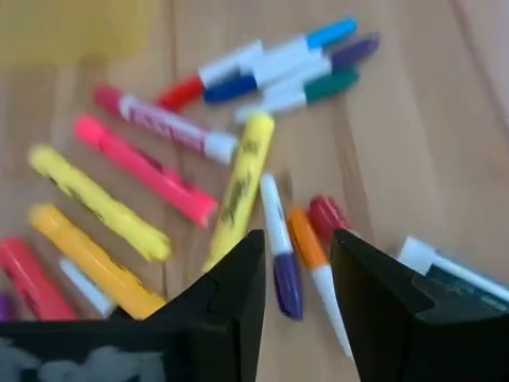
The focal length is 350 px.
How much approach distance remains between the fingertips and the red marker @ <13, 255>? Tell me briefly.
0.090 m from the fingertips.
How far does the arm still need to advance before the fingertips are even with the yellow-capped marker @ <144, 238>? Tell me briefly.
0.089 m or so.
Let me know the depth of the blue cap @ <329, 35>. Tell me briefly.
Around 0.239 m.
The red marker @ <13, 255> — how much sideways and how much up or down to line up? Tell me briefly.
Needs 0.173 m left and 0.058 m down to point at the red marker @ <13, 255>.
